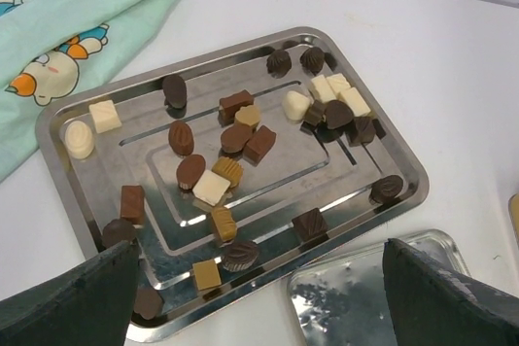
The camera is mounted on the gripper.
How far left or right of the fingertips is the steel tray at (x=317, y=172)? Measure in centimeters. Right by 5.9 centimeters.
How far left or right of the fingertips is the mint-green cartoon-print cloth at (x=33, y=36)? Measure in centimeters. Left by 22.4 centimeters.
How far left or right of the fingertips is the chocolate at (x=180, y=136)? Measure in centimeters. Left by 8.1 centimeters.
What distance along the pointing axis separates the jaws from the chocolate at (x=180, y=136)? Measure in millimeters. 232 millimeters.
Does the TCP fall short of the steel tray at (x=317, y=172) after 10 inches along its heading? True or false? False.
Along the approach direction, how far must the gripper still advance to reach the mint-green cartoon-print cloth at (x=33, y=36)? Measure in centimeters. 30.3 centimeters.
